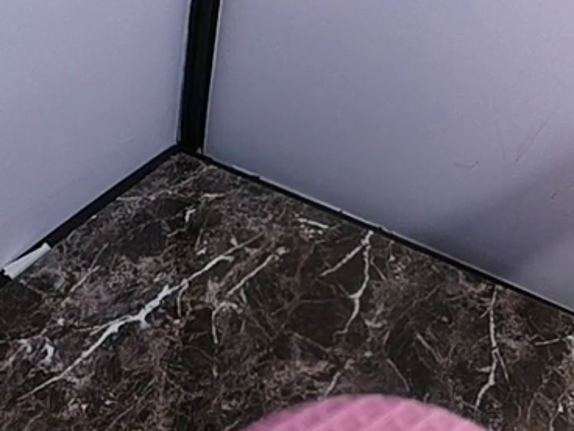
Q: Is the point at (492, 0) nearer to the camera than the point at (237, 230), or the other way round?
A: point at (492, 0)
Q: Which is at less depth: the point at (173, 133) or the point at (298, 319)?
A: point at (298, 319)
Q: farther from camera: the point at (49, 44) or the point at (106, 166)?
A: point at (106, 166)
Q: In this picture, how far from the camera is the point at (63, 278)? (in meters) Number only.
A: 0.527
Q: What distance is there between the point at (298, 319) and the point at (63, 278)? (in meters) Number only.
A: 0.251
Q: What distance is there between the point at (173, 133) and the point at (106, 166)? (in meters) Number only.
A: 0.149
